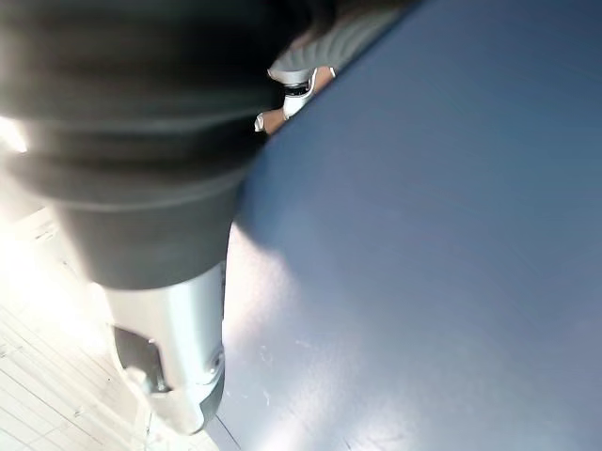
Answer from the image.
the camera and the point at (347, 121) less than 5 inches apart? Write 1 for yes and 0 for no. 1
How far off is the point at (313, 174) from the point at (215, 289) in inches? 1.6 inches
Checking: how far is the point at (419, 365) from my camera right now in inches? 3.4 inches
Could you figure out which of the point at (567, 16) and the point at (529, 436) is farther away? The point at (529, 436)
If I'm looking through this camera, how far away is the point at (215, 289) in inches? 3.1 inches
